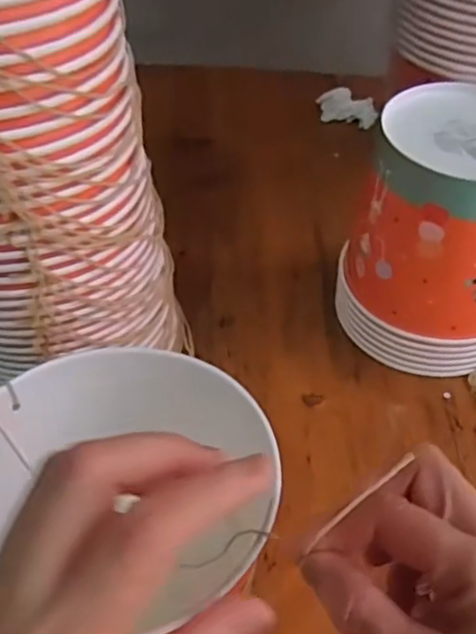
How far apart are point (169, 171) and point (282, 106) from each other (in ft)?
0.64

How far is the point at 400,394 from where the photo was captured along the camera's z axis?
1.641 feet

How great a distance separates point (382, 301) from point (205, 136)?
0.36 m

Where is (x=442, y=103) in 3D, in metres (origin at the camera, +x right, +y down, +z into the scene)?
(0.156, -0.158, 0.480)

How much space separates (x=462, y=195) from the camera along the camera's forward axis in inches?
16.28

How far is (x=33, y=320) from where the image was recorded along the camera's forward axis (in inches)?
16.46

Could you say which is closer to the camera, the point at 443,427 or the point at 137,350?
the point at 137,350

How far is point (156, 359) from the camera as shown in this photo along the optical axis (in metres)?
0.35

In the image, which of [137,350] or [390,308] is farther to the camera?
[390,308]

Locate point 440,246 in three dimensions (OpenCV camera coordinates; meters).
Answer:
(0.142, -0.047, 0.431)

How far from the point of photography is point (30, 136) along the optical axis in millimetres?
345

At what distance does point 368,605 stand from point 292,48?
30.42 inches

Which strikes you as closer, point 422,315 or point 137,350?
point 137,350

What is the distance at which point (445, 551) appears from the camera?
0.20m

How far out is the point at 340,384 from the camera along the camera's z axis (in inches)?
20.05

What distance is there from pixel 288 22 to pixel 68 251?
22.27 inches

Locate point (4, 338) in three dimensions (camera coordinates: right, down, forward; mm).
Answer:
(-151, 17, 438)

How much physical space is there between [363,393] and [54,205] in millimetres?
270

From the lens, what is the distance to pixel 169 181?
686mm

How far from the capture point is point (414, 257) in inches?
17.65

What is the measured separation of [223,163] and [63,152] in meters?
0.39
